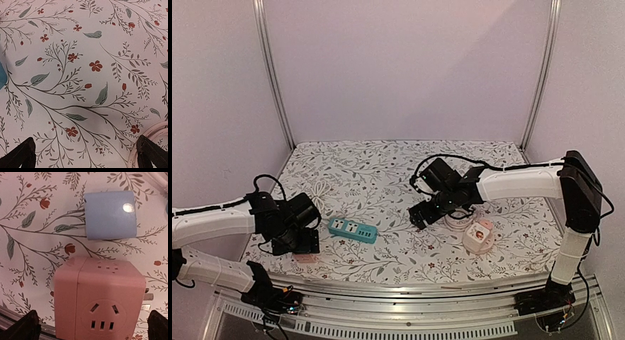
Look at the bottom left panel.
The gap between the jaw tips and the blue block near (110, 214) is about 8 centimeters.
